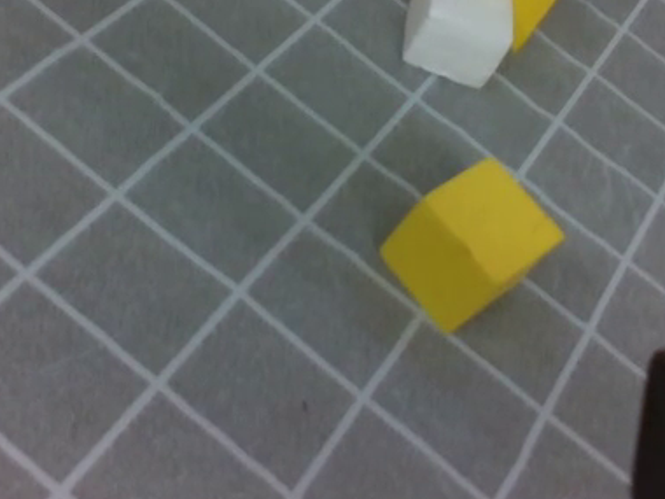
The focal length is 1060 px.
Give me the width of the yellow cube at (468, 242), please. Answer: 4.9 cm
